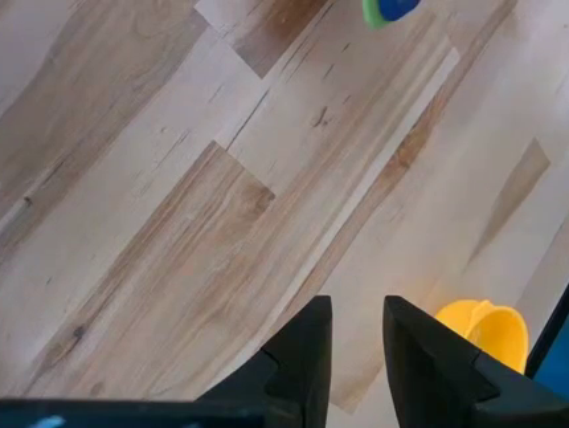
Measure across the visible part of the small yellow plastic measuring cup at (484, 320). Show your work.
True span ≈ 5.8 cm
Endpoints: (455, 301), (527, 348)
Span in pixels = √((527 − 455)² + (348 − 301)²) = 86 px
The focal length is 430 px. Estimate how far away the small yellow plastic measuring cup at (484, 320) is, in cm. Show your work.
Depth = focal length × true span / span in pixels = 430 × 5.8 / 86 = 29.0 cm
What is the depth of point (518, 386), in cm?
6.3
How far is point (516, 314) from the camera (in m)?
0.285
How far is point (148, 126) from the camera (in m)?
0.193
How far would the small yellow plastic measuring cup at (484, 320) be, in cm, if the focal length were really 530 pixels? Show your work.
Depth = focal length × true span / span in pixels = 530 × 5.8 / 86 = 35.7 cm
